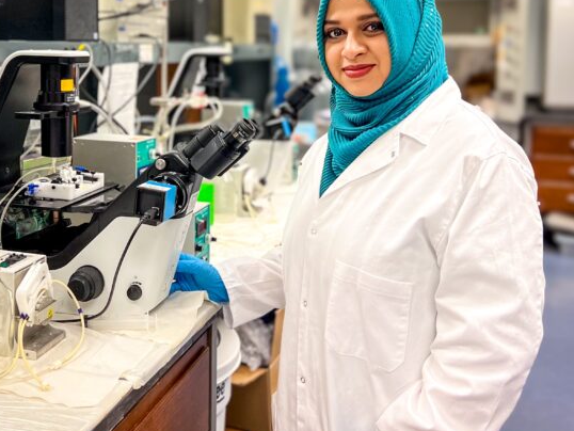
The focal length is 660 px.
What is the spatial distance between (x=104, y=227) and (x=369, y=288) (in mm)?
517

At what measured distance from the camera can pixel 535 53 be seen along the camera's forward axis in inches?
207

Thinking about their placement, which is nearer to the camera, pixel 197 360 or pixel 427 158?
pixel 427 158

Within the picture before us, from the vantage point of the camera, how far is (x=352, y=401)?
46.5 inches

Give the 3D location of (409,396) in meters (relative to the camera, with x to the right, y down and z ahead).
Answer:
(0.20, 0.30, 1.11)

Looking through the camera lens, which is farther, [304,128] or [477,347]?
[304,128]

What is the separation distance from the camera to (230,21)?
3.48 meters

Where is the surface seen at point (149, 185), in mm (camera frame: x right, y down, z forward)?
(-243, -54, 1173)

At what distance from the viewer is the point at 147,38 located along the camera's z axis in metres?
2.35

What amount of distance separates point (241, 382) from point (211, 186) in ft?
1.89

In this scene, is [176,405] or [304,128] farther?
[304,128]

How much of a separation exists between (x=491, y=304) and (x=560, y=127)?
13.4 feet

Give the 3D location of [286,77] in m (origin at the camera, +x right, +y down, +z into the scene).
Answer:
(0.00, -0.80, 3.80)

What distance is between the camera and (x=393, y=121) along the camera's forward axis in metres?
1.18

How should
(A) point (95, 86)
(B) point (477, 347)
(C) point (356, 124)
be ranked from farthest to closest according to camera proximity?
(A) point (95, 86) > (C) point (356, 124) > (B) point (477, 347)

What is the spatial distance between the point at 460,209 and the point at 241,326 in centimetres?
103

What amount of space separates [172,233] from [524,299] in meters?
0.64

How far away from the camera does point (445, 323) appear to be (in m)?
1.06

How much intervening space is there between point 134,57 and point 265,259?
35.4 inches

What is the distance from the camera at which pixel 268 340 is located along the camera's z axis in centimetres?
198

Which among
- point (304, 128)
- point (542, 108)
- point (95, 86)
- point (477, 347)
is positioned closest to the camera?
point (477, 347)

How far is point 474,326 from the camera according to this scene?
102 centimetres

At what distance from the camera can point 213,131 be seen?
1198 millimetres
